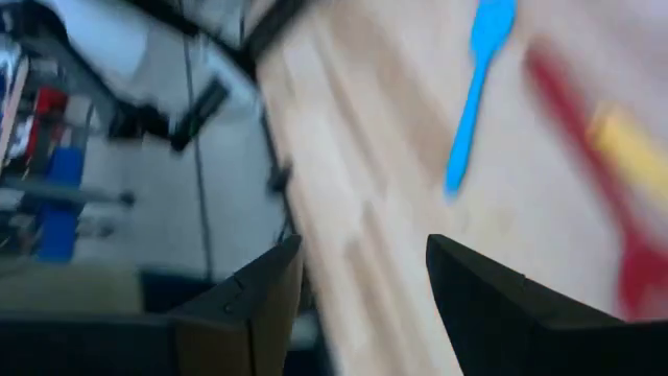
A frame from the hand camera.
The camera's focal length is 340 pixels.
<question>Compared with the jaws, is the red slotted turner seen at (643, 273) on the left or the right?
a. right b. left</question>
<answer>a</answer>
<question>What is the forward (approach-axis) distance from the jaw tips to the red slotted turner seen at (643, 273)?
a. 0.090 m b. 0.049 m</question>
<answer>a</answer>
